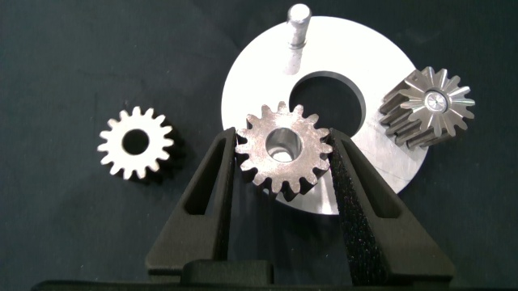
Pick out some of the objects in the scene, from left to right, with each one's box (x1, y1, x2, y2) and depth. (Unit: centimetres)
- round metal plate: [222, 16, 427, 214]; 17.4 cm
- metal pin: [287, 4, 312, 49]; 15.4 cm

